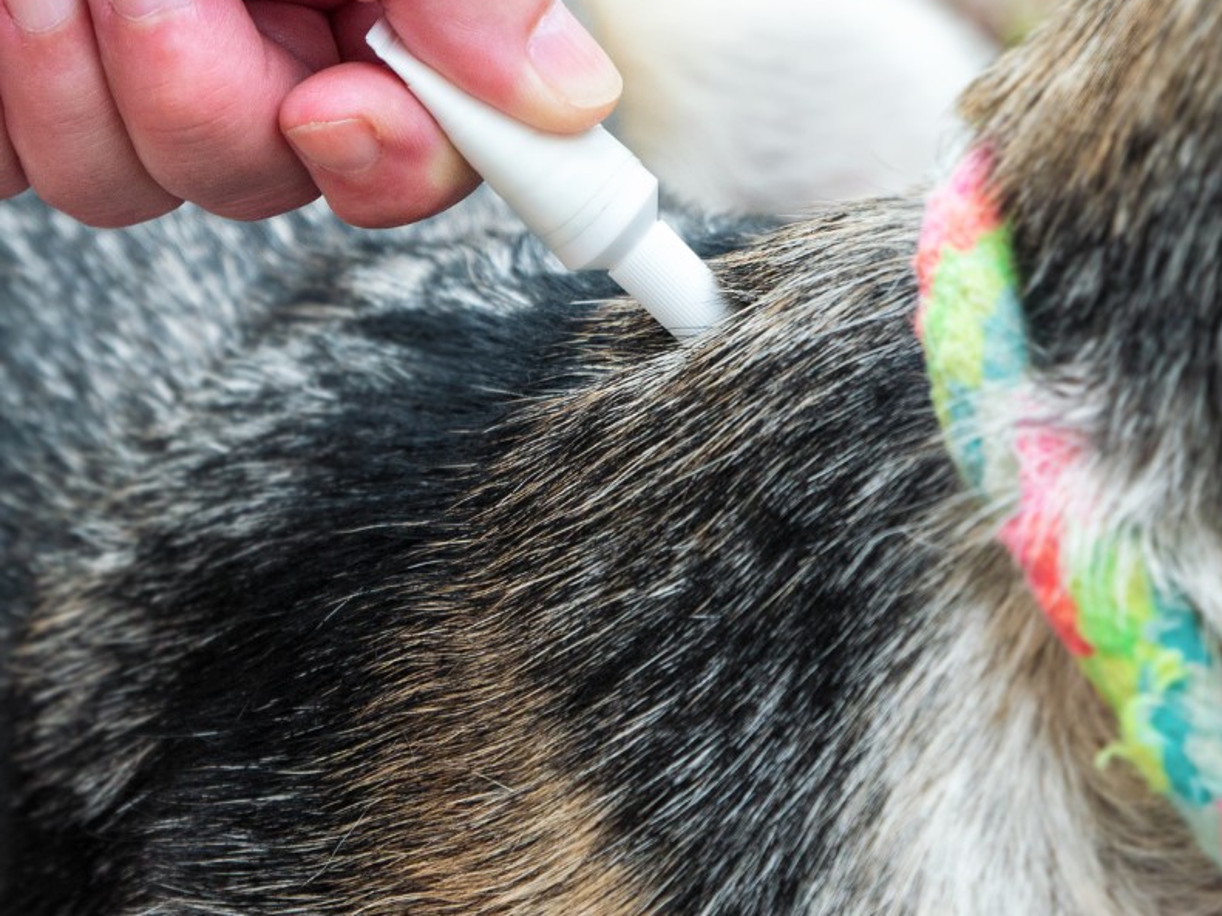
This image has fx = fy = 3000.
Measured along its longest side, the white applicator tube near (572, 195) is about 6.8 cm.
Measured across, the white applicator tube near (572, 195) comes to 1.8 cm.
